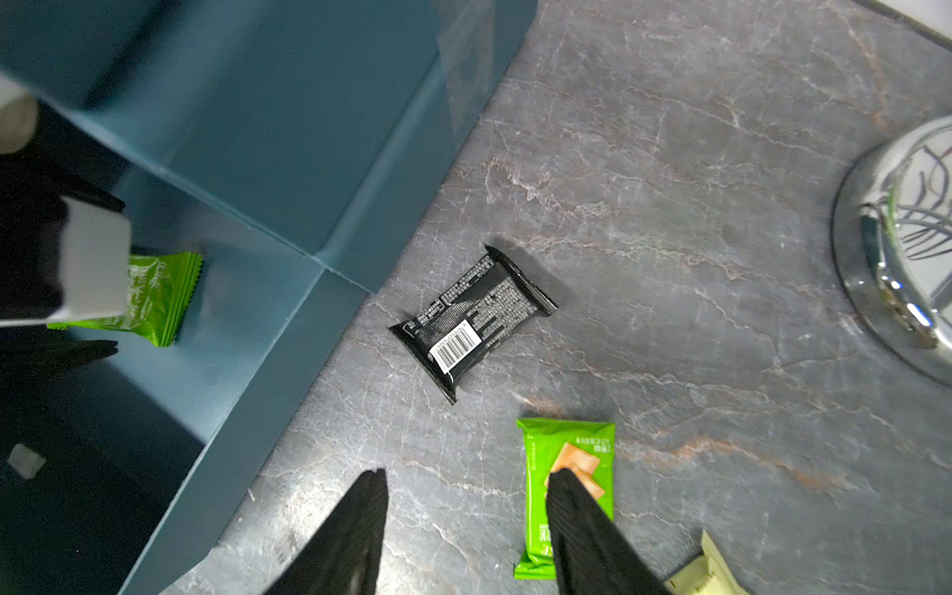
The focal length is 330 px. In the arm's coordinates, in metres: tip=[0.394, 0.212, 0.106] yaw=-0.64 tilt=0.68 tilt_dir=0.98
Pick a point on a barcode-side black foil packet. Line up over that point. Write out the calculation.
Barcode-side black foil packet: pixel (461, 327)
Where the gripper would land: (475, 430)
Gap right in the image ≈ -0.007 m
Gap up in the image ≈ 0.052 m
Image right, in the arm's axes = (cos(yaw), sin(yaw)) = (cos(-0.64), sin(-0.64)) = (0.802, -0.597)
Image up, in the arm's axes = (-sin(yaw), cos(yaw)) = (0.597, 0.802)
Move = gap right × image right + gap up × image up = -0.007 × (0.802, -0.597) + 0.052 × (0.597, 0.802) = (0.025, 0.046) m
New position = tip + move = (0.394, 0.212) + (0.025, 0.046) = (0.419, 0.258) m
Length of the move = √(0.025² + 0.046²) = 0.052 m
Lined up already (within 0.02 m)? 0.052 ≥ 0.02, so no
